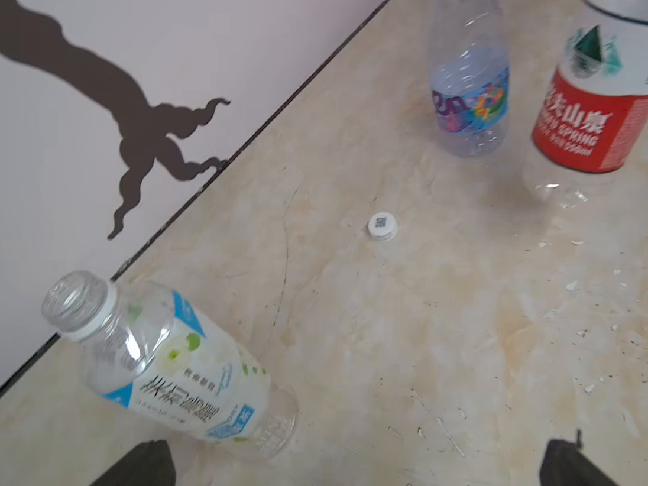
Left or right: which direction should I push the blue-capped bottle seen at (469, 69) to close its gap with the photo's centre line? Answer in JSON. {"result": "left"}
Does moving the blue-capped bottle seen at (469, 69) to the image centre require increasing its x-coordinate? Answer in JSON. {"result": "no"}
